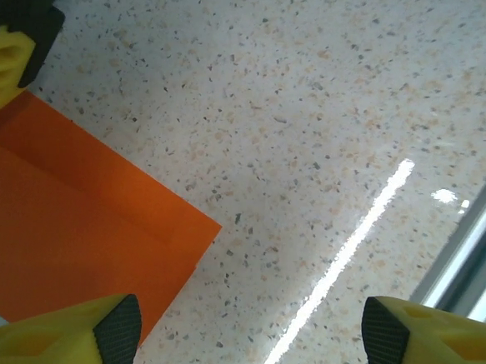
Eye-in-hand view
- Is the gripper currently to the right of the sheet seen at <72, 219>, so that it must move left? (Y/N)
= Y
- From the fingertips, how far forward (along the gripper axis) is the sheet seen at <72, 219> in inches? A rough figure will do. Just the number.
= 3
